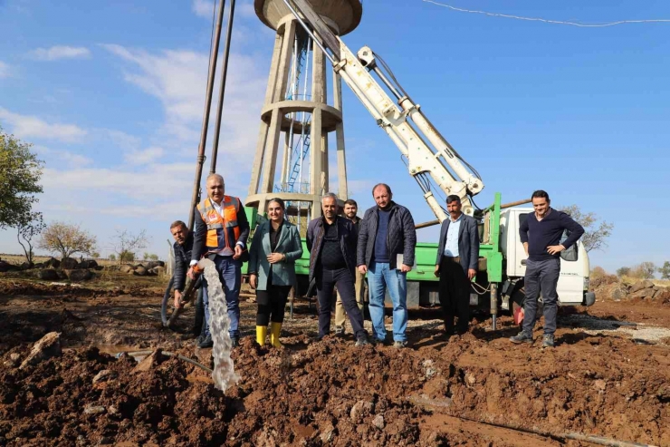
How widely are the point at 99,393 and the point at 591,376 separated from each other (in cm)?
391

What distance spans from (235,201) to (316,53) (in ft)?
41.2

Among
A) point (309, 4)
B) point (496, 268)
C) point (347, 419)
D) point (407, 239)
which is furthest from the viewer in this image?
point (309, 4)

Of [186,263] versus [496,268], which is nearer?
[186,263]

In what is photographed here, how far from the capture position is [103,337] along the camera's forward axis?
5.94 m

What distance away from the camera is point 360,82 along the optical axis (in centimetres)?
1112

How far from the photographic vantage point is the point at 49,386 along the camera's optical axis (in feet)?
11.2

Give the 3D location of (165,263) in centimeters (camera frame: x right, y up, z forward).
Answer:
(-854, -200, 2419)

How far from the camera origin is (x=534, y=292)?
18.5ft

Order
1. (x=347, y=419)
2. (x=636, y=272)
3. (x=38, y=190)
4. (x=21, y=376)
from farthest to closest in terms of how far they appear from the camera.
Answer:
1. (x=636, y=272)
2. (x=38, y=190)
3. (x=21, y=376)
4. (x=347, y=419)

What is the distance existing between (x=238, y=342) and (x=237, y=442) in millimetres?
2140

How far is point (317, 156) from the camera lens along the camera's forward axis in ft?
51.1

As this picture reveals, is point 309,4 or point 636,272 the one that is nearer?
point 309,4

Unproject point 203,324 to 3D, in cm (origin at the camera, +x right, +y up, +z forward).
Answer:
(-152, -116, 555)

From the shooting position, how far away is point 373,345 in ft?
15.7

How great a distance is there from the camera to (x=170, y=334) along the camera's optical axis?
6336 millimetres

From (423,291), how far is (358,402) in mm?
5520

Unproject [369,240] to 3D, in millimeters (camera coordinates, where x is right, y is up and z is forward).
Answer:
(394, -194, 5438)

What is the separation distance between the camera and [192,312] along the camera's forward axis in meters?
8.64

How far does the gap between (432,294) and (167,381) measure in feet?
18.7

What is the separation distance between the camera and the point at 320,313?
546 cm

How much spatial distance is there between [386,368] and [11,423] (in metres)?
2.70

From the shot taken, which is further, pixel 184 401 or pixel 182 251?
pixel 182 251
